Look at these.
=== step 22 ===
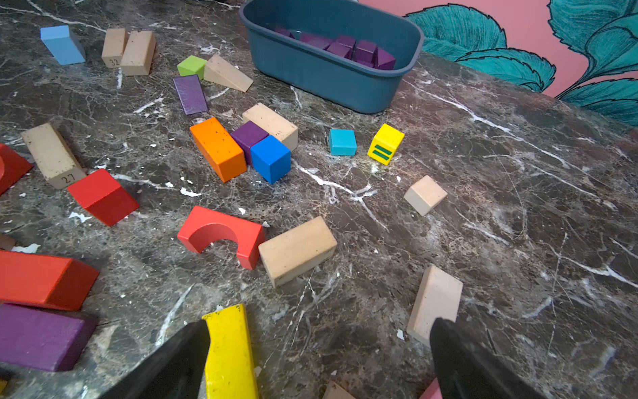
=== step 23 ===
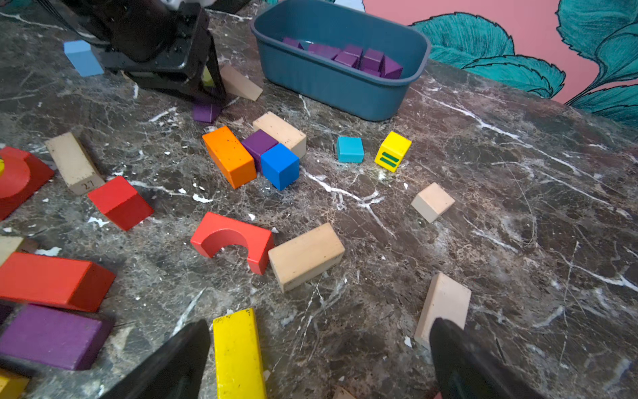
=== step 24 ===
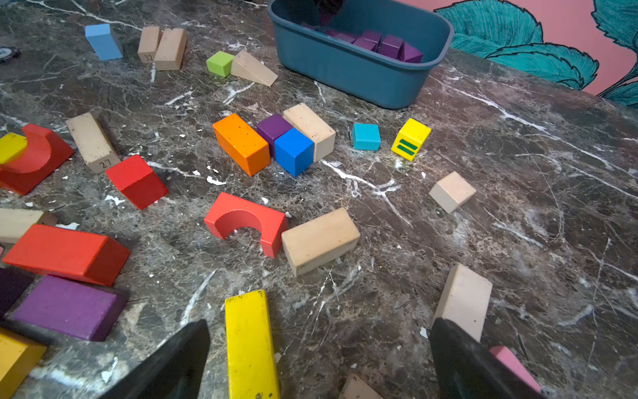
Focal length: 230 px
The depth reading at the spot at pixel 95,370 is 15.1 cm.
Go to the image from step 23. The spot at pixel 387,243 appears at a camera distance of 23.4 cm.
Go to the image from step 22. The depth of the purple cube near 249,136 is 24.3 cm.
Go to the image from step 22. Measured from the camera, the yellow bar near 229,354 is 15.4 cm away.
